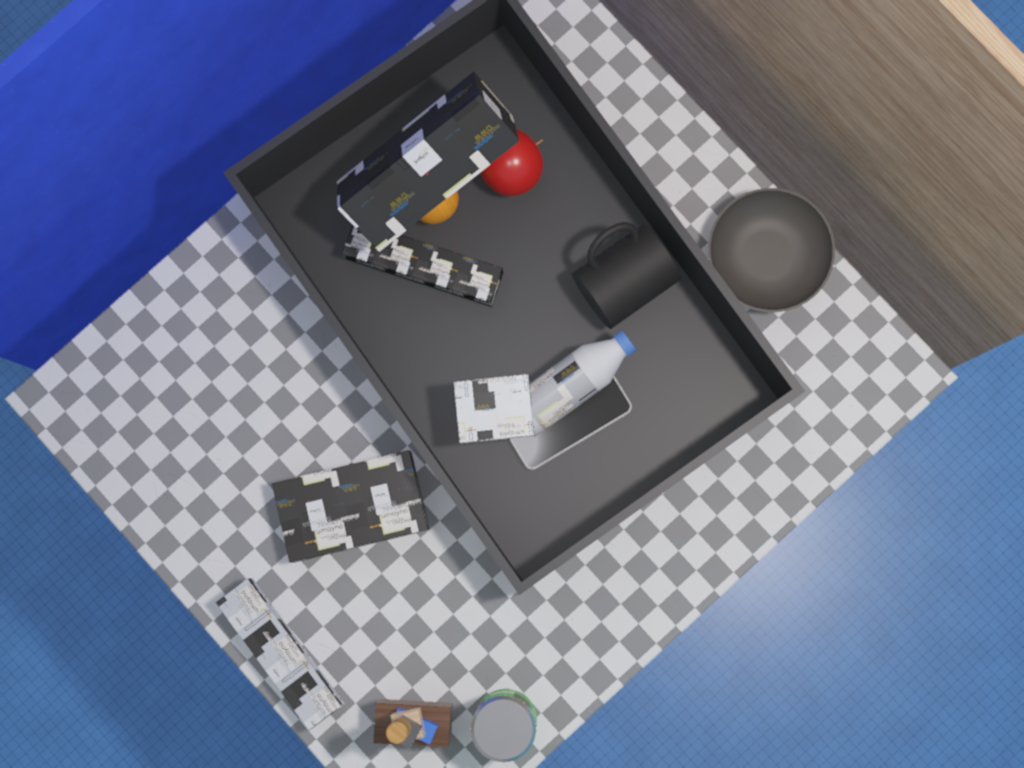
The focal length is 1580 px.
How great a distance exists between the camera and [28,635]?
2586mm

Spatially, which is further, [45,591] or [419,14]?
[45,591]

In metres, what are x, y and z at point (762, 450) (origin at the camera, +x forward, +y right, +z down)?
(1.920, 0.304, 0.081)

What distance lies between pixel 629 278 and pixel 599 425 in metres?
0.185

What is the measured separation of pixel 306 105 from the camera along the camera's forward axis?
89.68 inches

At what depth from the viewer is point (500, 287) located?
6.389ft

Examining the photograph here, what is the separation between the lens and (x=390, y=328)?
1945 mm

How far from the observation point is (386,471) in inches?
74.45

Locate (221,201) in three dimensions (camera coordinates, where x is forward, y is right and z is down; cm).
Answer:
(234.0, -42.9, -27.0)

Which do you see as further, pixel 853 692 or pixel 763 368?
pixel 853 692

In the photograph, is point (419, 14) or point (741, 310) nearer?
point (741, 310)

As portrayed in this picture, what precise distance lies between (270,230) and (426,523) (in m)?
0.391

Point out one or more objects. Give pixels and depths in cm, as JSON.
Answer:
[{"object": "can", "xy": [504, 725], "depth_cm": 178.3}]

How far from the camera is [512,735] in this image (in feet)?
5.844

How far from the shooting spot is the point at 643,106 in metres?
1.971

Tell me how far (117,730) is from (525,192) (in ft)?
3.980

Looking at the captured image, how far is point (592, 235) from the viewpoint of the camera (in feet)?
6.403

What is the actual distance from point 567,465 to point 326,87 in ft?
2.356
